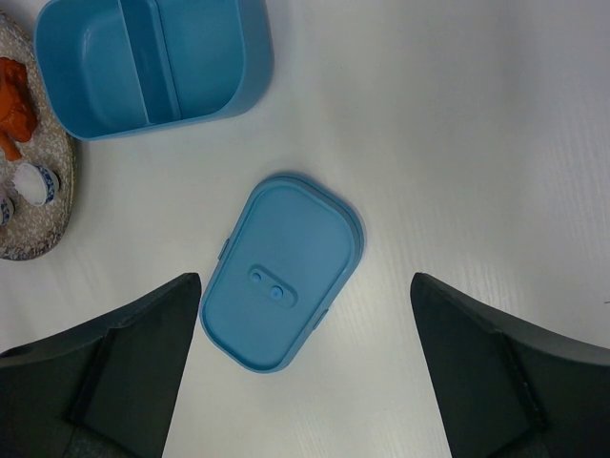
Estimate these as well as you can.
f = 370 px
Q1. how far the lid from gripper fingers
No need to be exact.
A1. 15 centimetres

Q2. Distance from the jaw tips to the plate at 34,229 along the approach axis? No need to be exact.
A2. 19 centimetres

Q3. If the end effector travels 50 centimetres straight along where it's pointed, does it stop short of the small cup at 7,209? Yes or no?
A3. no

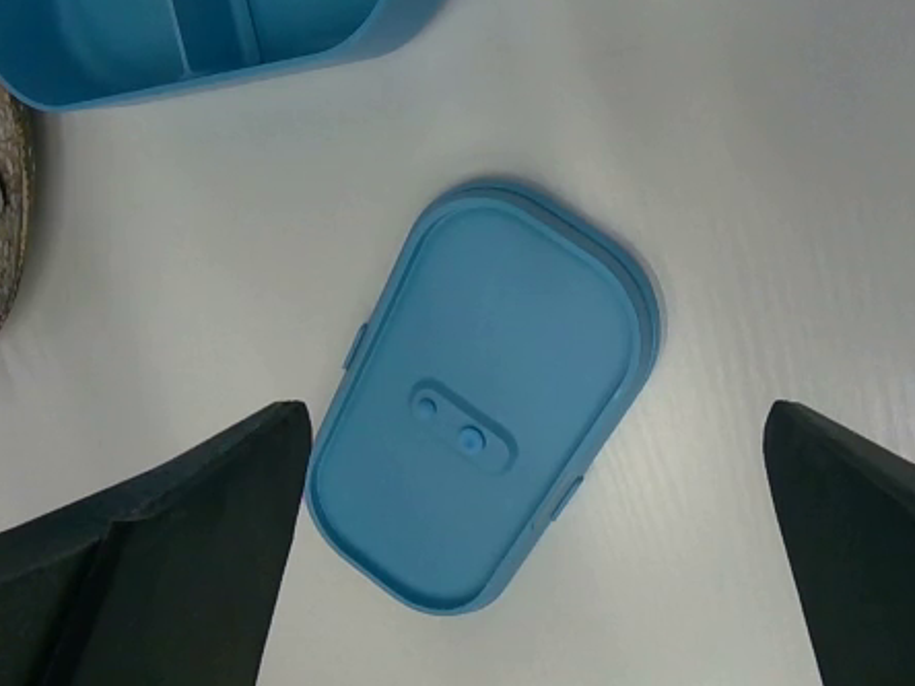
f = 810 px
Q4. how far the lid from gripper fingers
No need to be exact.
A4. 15 centimetres

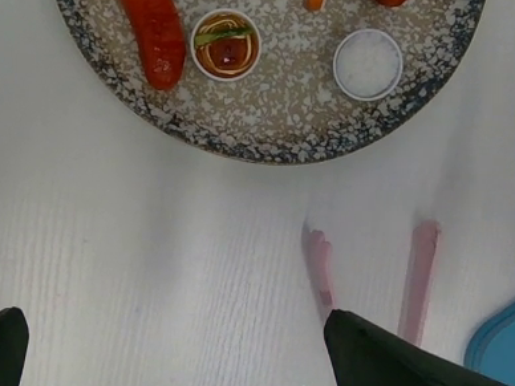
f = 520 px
Q5. how far the speckled grey plate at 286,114 from gripper fingers
No need to be exact.
A5. 22 centimetres

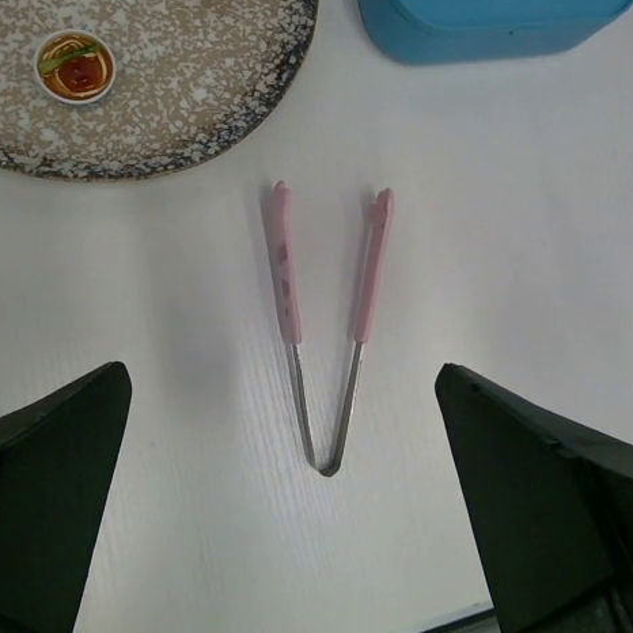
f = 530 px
Q6. how far the blue lid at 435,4 from gripper fingers
No need to be exact.
A6. 28 centimetres

